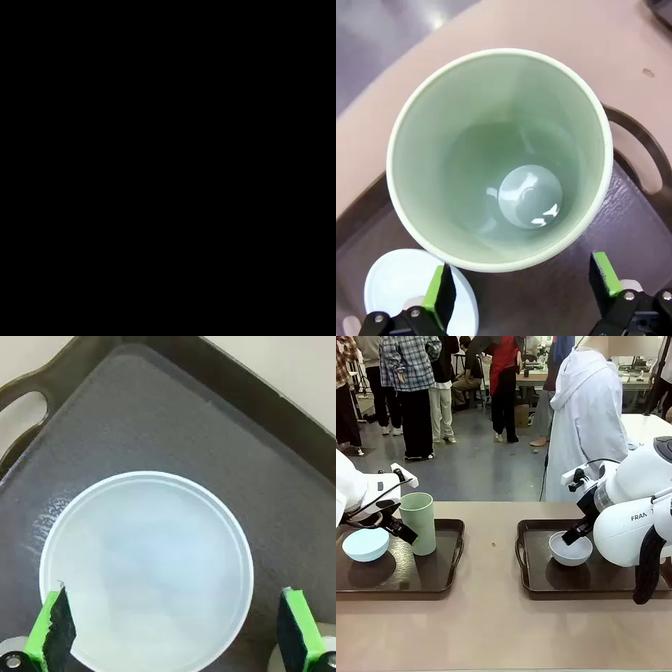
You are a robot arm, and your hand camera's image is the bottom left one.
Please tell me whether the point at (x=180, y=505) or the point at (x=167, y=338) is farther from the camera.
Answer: The point at (x=167, y=338)
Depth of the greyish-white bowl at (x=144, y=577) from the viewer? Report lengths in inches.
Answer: 8.5 inches
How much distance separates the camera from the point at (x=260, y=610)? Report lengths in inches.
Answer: 9.8 inches
